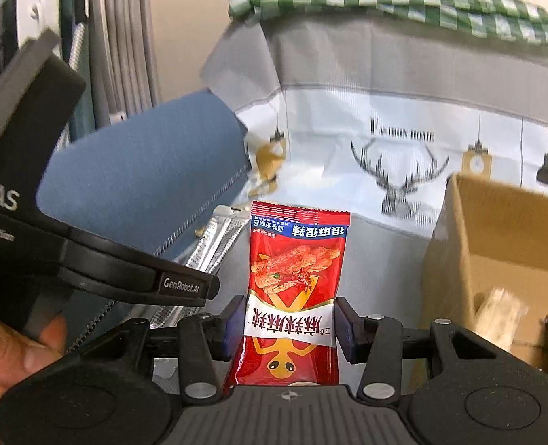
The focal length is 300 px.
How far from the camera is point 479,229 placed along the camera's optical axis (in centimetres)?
30.3

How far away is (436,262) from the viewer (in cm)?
26.8

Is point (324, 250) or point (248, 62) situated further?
point (248, 62)

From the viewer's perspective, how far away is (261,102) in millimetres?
507

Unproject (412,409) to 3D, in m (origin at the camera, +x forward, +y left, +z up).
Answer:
(0.047, -0.027, -0.037)

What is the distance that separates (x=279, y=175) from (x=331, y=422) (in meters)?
0.52

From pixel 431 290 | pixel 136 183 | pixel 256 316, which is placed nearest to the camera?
pixel 256 316

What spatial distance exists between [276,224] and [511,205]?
0.947ft

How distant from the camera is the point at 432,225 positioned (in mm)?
412

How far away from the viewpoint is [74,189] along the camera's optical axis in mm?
248

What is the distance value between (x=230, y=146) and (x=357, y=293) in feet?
0.99

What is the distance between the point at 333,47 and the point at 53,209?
525 millimetres

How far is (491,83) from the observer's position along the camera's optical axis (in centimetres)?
41.4

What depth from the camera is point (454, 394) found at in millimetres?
48

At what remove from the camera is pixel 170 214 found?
36.0 centimetres

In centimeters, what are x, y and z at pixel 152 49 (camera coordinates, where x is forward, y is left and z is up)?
(80.5, 39.7, 55.7)

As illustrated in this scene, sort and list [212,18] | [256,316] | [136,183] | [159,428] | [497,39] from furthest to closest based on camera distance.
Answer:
[212,18] → [497,39] → [136,183] → [256,316] → [159,428]

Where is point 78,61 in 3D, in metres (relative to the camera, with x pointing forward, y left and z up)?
(0.530, 0.468, 0.384)

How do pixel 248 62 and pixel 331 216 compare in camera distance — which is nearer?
pixel 331 216

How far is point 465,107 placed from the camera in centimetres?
45.0

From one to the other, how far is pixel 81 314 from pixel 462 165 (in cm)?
61.6

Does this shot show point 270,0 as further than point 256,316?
Yes

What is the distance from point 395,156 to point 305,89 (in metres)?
0.21
